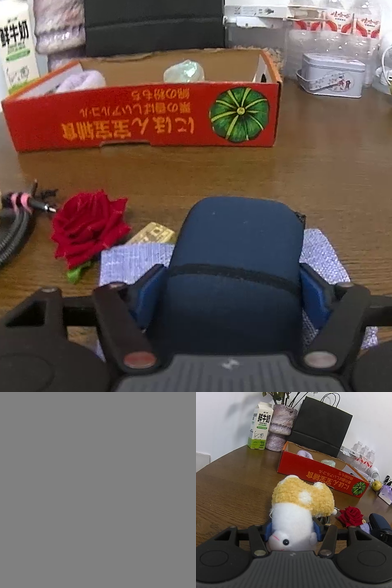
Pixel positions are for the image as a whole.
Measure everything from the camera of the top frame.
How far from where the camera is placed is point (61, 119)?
1.030 ft

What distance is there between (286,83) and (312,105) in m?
0.128

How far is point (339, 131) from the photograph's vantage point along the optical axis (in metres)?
0.342

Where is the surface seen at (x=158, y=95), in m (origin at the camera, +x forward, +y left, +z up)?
(0.288, 0.038, 0.097)

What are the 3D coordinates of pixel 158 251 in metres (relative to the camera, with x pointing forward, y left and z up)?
(0.181, 0.023, -0.033)

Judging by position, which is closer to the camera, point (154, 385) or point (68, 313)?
point (154, 385)

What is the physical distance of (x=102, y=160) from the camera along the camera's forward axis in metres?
0.312

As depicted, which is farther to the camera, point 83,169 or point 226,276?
point 83,169

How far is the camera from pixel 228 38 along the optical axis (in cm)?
47.6

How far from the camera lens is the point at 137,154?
0.314m

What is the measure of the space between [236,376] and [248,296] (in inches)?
2.38

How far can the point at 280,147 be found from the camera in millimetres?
314

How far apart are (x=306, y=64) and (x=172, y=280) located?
47.8 cm

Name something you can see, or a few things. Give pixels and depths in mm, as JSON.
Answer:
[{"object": "lilac cloth", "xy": [322, 250], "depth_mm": 150}, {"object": "open red cardboard box", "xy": [148, 120], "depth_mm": 306}, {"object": "dark blue pouch", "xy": [239, 262], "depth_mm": 122}]

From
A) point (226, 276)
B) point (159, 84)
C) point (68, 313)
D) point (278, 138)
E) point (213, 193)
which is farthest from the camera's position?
point (278, 138)

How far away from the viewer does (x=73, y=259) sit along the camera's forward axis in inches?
7.05

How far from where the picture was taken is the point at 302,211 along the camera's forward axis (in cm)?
22.5
